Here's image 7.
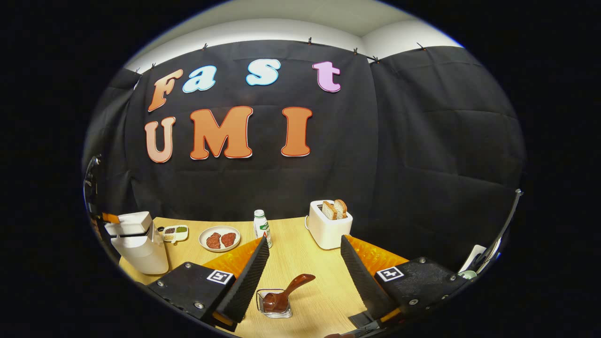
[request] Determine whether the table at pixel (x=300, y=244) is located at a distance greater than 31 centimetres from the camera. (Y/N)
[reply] Y.
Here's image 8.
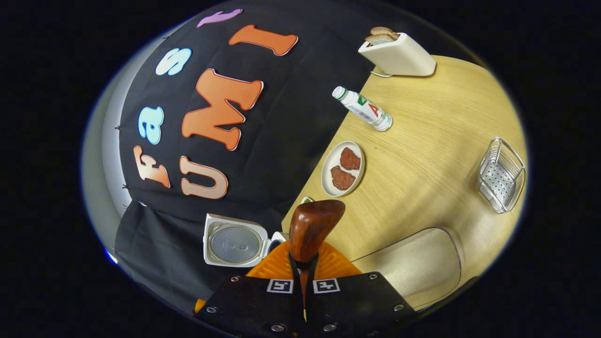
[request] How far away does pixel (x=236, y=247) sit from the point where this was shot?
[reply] I'd estimate 41.3 centimetres.
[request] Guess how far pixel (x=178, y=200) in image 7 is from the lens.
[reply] Depth: 68.7 centimetres.
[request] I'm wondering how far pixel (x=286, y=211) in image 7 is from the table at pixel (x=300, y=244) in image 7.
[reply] approx 33.4 centimetres
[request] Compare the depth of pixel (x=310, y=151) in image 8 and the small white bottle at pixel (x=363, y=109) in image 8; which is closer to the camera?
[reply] Should be the small white bottle at pixel (x=363, y=109) in image 8.
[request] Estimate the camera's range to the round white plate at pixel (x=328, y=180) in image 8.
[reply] I'd say 55.9 centimetres.
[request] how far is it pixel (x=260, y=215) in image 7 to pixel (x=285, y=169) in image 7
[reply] Best guess: 37.3 centimetres.
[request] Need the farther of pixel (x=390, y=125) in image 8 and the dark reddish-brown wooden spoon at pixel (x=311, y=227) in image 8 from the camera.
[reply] Farther: pixel (x=390, y=125) in image 8
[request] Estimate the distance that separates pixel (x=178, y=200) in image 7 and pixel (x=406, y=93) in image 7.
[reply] About 157.4 centimetres apart.
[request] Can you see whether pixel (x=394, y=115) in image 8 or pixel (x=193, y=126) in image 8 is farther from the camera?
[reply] Pixel (x=193, y=126) in image 8 is more distant.
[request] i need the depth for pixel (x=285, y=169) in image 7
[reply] The camera is 80.8 centimetres from pixel (x=285, y=169) in image 7.
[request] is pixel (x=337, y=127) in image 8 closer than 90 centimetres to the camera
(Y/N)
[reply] Y.
